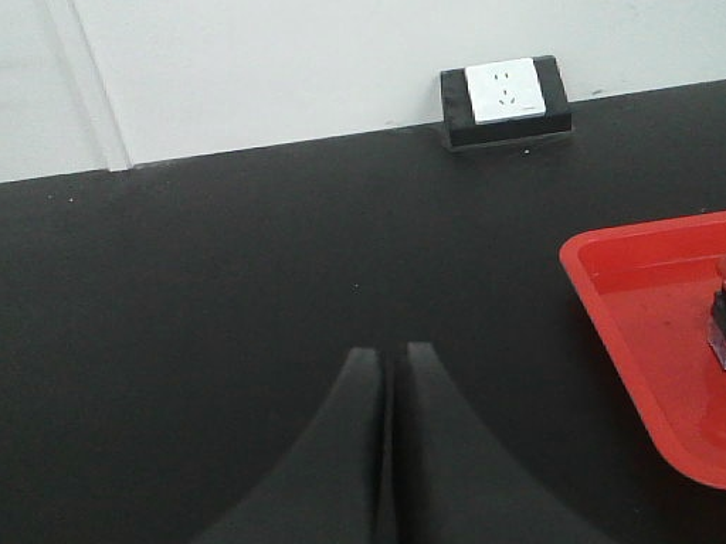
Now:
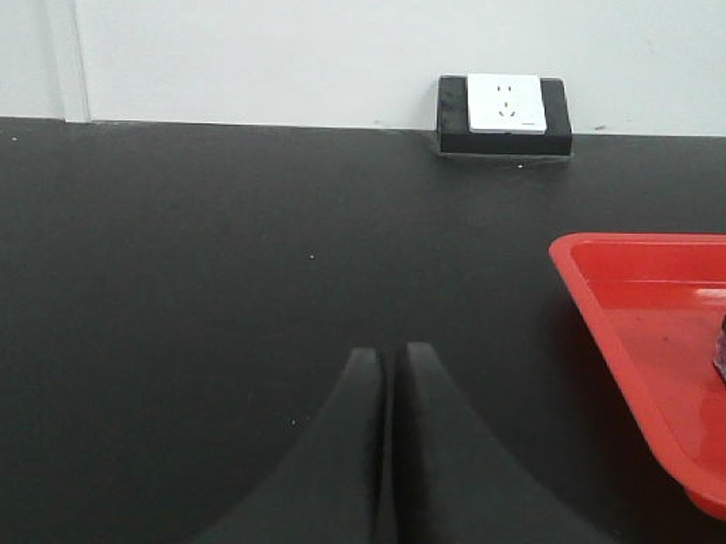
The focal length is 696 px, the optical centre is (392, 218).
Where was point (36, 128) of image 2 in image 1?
[86, 183]
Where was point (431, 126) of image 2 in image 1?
[440, 119]
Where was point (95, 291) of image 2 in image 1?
[184, 350]
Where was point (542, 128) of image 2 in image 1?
[541, 110]
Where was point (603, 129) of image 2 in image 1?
[600, 93]
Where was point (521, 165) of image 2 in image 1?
[526, 149]
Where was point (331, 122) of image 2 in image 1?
[346, 130]
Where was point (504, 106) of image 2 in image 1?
[503, 95]
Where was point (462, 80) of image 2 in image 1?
[461, 73]
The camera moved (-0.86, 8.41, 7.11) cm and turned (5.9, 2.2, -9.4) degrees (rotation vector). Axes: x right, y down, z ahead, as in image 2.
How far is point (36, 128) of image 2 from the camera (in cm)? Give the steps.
In image 1: (86, 183)
Lens distortion: small
With the camera's turn undone = (86, 183) rotated by (-5.9, -2.2, 9.4) degrees = (59, 202)
Shift in y = 202 − 128 = 74 px
Pixels from centre = 202 − 218 = -16 px
Depth = (focal length × move down − pixels from centre × move ahead) / shift = (696 × 8.41 − (-16) × 7.11) / 74 = (5853.36 − (-113.76)) / 74 = 5967.12 / 74 = 80.6 cm
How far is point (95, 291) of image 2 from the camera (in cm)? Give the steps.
In image 1: (184, 350)
Lens distortion: small
With the camera's turn undone = (184, 350) rotated by (-5.9, -2.2, 9.4) degrees = (124, 388)
Shift in y = 388 − 291 = 97 px
Pixels from centre = 388 − 218 = 170 px
Depth = (focal length × move down − pixels from centre × move ahead) / shift = (696 × 8.41 − 170 × 7.11) / 97 = (5853.36 − 1208.7) / 97 = 4644.66 / 97 = 47.9 cm
